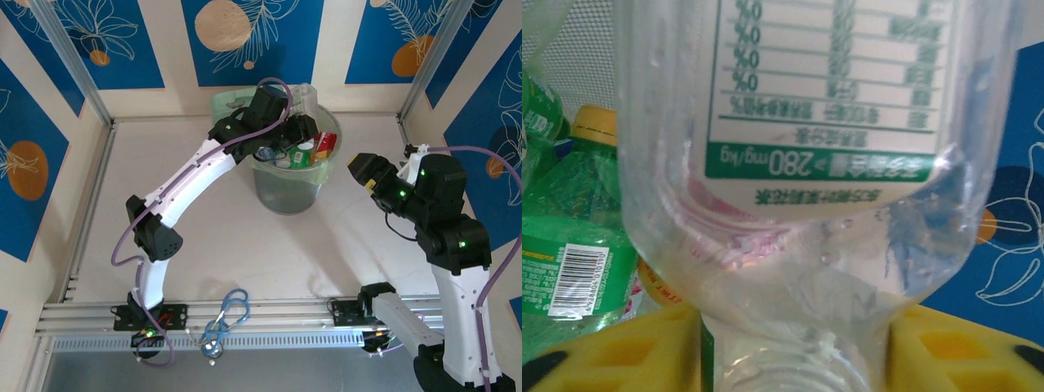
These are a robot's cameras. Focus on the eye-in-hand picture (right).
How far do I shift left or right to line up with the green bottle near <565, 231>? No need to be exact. Left 0.10 m
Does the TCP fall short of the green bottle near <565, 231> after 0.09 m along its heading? No
